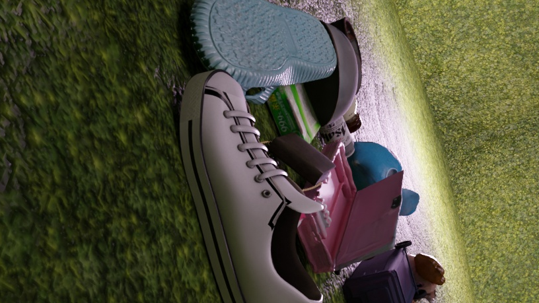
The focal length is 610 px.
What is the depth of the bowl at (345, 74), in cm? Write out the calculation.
Endpoints: (349, 23), (320, 124)
Real size ≈ 15.3 cm
Size in the image = √((349 - 320)² + (124 - 23)²) = 105 px
Distance = focal length × real size / size in the image = 610 × 15.3 / 105 = 88.9 cm
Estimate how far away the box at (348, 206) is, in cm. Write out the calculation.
Endpoints: (332, 142), (332, 271)
Real size ≈ 17.1 cm
Size in the image = 271 - 142 = 129 px
Distance = focal length × real size / size in the image = 610 × 17.1 / 129 = 80.9 cm
